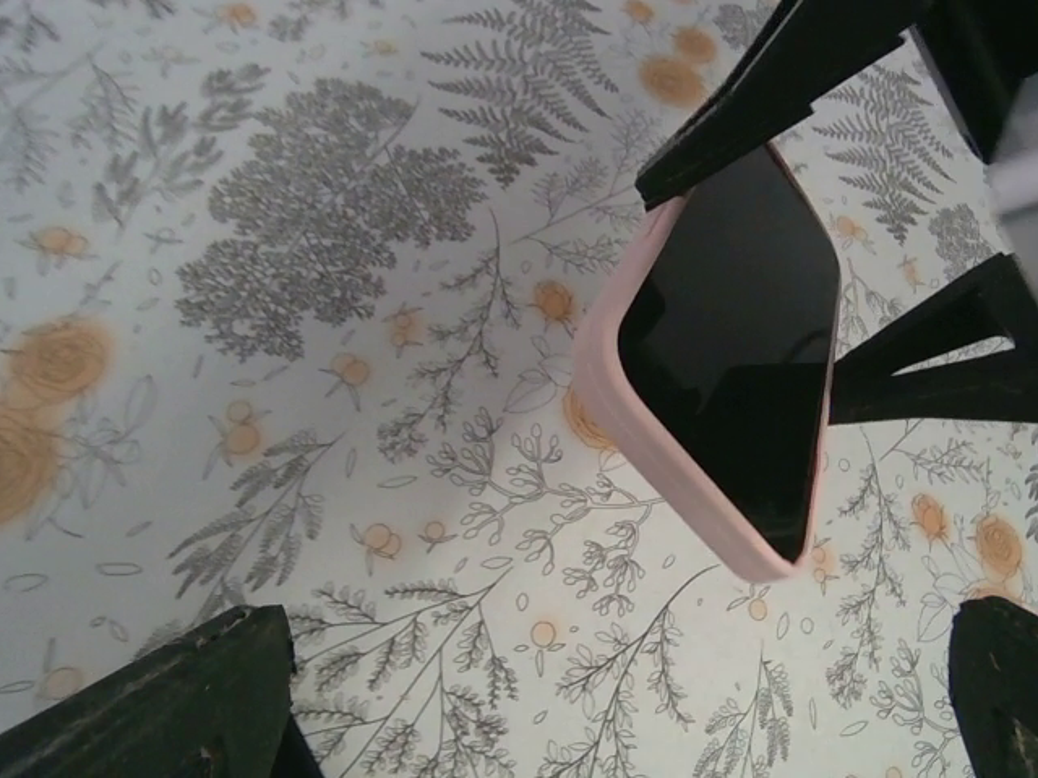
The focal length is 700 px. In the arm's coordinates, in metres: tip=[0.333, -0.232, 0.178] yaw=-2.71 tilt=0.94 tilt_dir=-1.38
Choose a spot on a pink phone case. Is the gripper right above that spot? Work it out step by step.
Pink phone case: at (607, 407)
Going straight down, the gripper lands at: (469, 699)
Error right in the picture ≈ 0.005 m
Error up in the picture ≈ 0.045 m
Picture right, in the arm's axes = (cos(yaw), sin(yaw)) = (cos(-2.71), sin(-2.71)) = (-0.908, -0.418)
Picture up, in the arm's axes = (-sin(yaw), cos(yaw)) = (0.418, -0.908)
Move = error right × picture right + error up × picture up = 0.005 × (-0.908, -0.418) + 0.045 × (0.418, -0.908) = (0.014, -0.043) m
Target = tip + move = (0.333, -0.232) + (0.014, -0.043) = (0.347, -0.275) m
Distance to move = √(0.014² + (-0.043)²) = 0.045 m
Lined up (within 0.02 m)? 0.045 ≥ 0.02, so no
